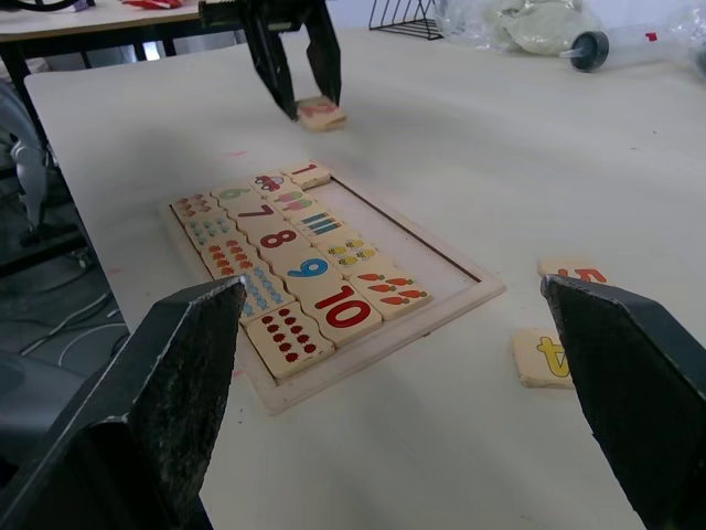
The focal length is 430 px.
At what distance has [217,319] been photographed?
0.284 ft

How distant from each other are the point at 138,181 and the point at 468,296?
27.8 centimetres

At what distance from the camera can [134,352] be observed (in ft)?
0.211

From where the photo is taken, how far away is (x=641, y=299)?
0.076 m

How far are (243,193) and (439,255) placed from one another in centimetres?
15.3

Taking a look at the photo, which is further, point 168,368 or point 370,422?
point 370,422

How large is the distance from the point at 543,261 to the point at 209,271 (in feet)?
0.604

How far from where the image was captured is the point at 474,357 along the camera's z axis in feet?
0.604

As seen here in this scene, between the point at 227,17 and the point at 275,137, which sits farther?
the point at 275,137

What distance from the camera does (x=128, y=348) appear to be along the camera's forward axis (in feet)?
0.215

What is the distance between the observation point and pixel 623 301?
76mm

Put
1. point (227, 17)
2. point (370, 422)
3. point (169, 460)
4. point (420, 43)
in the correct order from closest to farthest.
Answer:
point (169, 460), point (370, 422), point (227, 17), point (420, 43)

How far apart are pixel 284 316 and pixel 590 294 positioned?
0.476 feet

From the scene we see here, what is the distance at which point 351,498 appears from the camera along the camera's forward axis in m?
0.139

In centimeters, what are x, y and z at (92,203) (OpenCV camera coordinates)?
(-19.4, -4.3, 32.0)

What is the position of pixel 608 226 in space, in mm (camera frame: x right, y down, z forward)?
(156, -21, 258)

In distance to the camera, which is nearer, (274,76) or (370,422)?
(370,422)

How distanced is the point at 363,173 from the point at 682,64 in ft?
1.659

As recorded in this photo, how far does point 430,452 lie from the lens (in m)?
0.150

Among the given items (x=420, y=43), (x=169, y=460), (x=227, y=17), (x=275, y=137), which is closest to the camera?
(x=169, y=460)

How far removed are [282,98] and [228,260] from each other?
0.368ft

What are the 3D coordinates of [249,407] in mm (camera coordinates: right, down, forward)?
(-40, 57, 169)

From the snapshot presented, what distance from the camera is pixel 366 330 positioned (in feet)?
0.640
